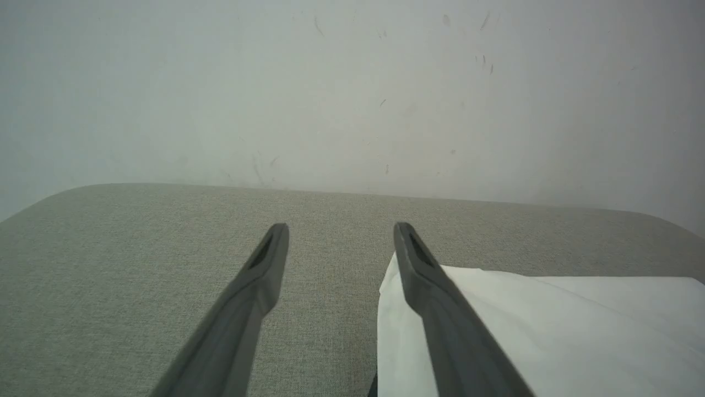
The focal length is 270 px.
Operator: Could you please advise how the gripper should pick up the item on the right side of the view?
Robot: Pinch a raised fold or edge gently and lift it slowly, as it looks soft and flexible.
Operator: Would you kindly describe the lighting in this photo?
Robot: The lighting is rather dim and soft, with the wall brighter than the foreground.
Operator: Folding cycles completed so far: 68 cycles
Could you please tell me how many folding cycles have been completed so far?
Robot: 68 cycles
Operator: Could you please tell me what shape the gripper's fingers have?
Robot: Long and narrow, with angled tips
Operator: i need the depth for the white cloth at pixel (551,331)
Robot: 0.209 m.
